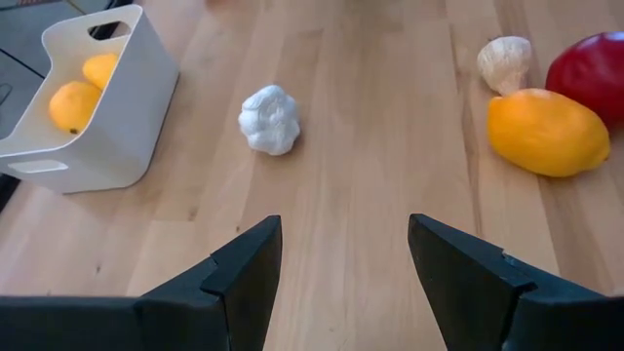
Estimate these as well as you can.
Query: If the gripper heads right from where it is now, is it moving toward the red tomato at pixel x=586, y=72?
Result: yes
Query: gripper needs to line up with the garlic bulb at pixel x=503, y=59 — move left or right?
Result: right
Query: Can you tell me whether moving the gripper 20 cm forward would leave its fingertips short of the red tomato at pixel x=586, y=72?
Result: no
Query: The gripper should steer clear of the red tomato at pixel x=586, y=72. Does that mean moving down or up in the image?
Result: down
